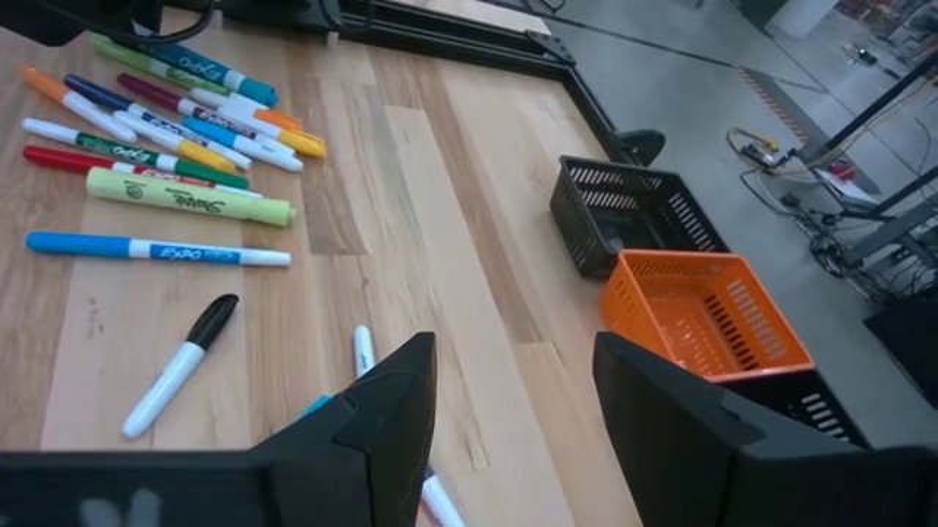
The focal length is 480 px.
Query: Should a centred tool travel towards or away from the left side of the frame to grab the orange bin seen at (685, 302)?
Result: Away from.
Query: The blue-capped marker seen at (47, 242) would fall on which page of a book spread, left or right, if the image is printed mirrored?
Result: Right.
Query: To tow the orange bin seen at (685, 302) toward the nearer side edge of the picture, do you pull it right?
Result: Yes.
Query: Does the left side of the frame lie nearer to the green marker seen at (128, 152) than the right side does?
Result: Yes.
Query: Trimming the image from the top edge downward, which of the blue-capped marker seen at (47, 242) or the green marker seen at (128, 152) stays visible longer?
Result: The blue-capped marker.
